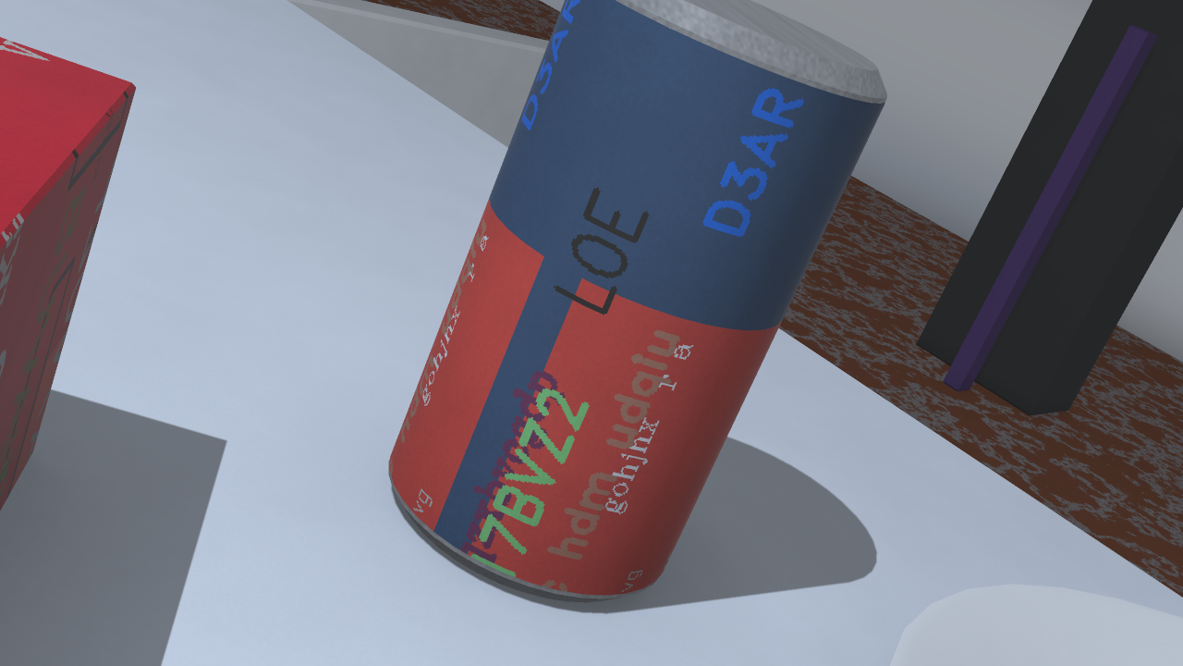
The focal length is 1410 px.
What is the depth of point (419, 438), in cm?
29.3
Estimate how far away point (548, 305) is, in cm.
26.8
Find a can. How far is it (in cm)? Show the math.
Location: (627, 287)
Endpoints: (480, 222), (764, 357)
Size in pixels = √((764 − 480)² + (357 − 222)²) = 314 px
Real size ≈ 6.3 cm
Distance from the camera = focal length × real size / size in pixels = 1410 × 6.3 / 314 = 28.3 cm
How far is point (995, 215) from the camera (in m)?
3.277
